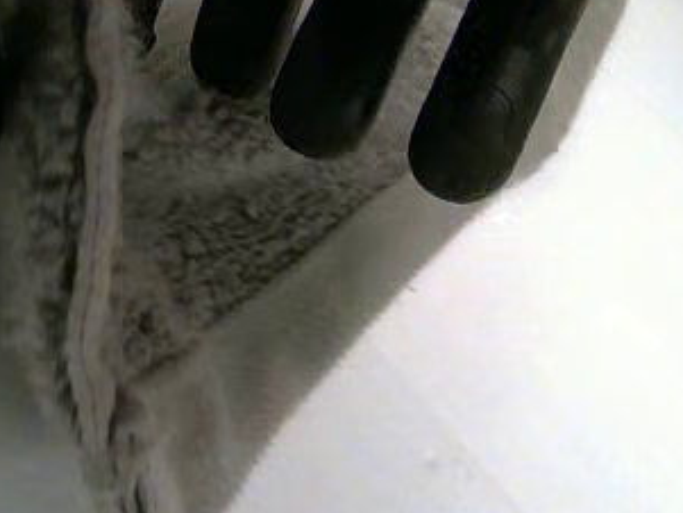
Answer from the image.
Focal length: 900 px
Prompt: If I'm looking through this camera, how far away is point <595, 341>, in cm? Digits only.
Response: 21.8

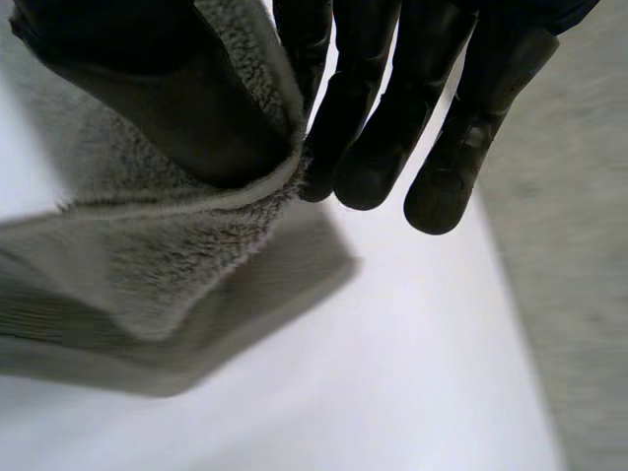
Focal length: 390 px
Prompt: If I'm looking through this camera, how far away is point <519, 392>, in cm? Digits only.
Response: 55.1

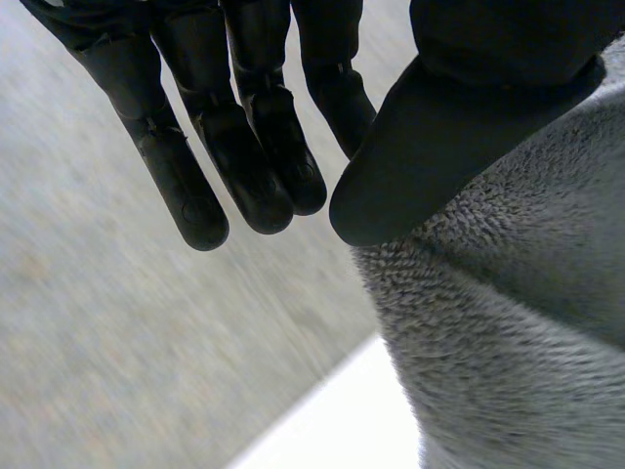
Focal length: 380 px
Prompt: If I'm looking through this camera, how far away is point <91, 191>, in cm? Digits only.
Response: 56.7

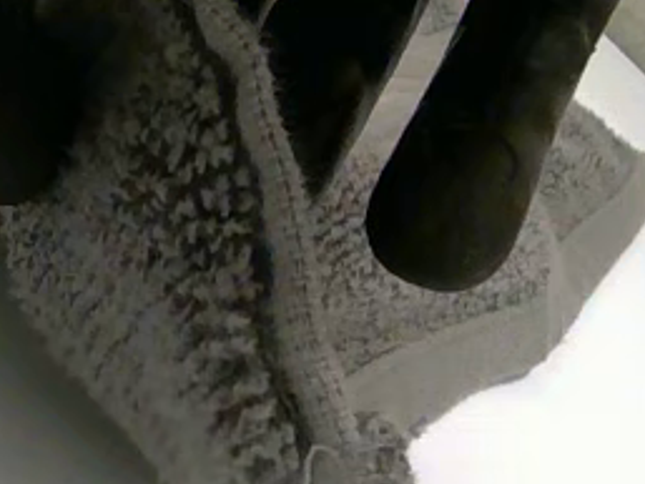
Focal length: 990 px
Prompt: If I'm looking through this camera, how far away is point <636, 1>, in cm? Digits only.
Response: 65.8

